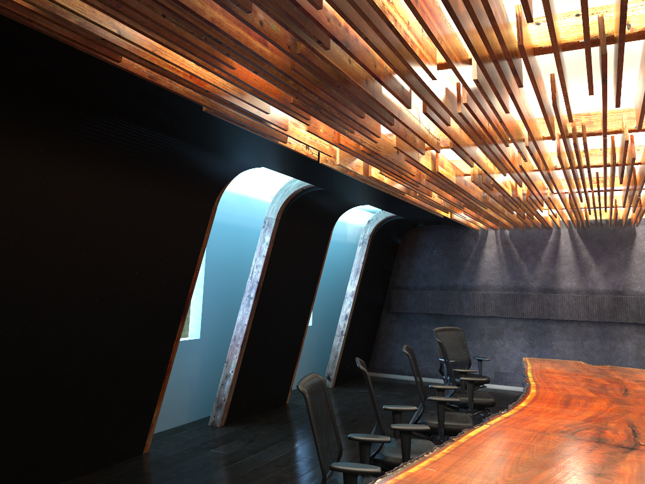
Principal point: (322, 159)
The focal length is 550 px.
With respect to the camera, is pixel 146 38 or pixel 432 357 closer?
pixel 146 38

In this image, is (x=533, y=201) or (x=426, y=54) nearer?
(x=426, y=54)

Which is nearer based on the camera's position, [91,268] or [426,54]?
[426,54]

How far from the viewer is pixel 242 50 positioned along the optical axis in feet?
8.86

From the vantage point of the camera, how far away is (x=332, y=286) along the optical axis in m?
11.4

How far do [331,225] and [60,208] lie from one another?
15.9 ft

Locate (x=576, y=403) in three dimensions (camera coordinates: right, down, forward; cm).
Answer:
(231, 222, 502)

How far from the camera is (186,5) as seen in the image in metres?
2.23

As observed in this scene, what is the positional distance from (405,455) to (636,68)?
3478 mm

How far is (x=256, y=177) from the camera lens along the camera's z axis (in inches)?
361

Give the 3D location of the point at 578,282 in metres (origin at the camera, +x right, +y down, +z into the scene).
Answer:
(4.63, 2.23, 10.00)

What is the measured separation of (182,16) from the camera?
2321 millimetres

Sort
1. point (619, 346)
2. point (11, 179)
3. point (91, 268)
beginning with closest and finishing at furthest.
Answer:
point (11, 179) → point (91, 268) → point (619, 346)

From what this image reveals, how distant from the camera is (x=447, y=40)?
2.69 meters

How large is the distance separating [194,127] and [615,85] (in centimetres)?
304

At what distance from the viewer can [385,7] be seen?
2.30m

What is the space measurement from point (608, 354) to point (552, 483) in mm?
7771

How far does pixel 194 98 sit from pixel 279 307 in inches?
198

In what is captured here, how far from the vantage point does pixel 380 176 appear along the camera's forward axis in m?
5.89

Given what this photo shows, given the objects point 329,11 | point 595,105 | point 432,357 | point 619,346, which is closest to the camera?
point 329,11

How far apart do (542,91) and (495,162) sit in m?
1.70

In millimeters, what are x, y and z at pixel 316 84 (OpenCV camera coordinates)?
(-33, -419, 3089)

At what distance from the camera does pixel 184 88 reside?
3.34 m
